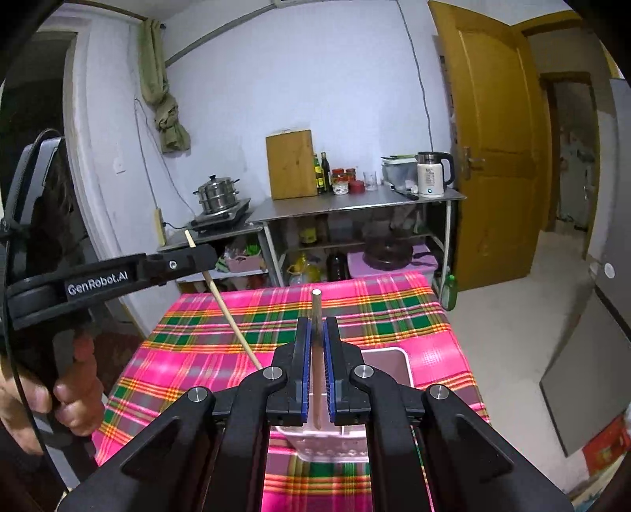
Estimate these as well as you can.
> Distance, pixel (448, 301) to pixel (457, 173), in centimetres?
78.2 centimetres
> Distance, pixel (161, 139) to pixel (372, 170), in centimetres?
152.0 centimetres
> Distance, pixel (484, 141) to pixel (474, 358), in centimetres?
122.4 centimetres
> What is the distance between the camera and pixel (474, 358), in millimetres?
1024 millimetres
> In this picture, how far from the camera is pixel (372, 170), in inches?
59.4 inches
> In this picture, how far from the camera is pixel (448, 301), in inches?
53.5 inches
